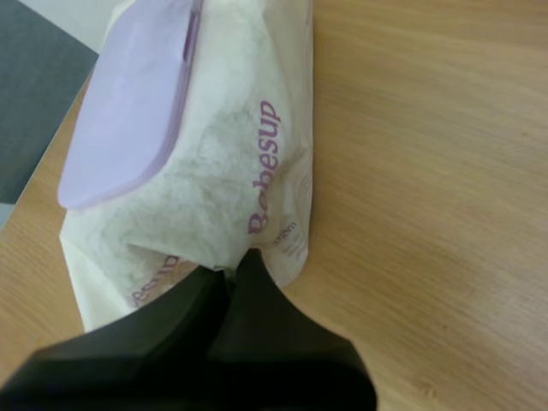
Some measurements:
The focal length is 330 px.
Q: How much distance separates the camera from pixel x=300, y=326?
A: About 2.8 inches
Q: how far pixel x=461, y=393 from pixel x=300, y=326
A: About 4.2 inches
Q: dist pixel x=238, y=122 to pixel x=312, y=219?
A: About 2.7 inches
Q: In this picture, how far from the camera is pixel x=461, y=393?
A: About 5.3 inches
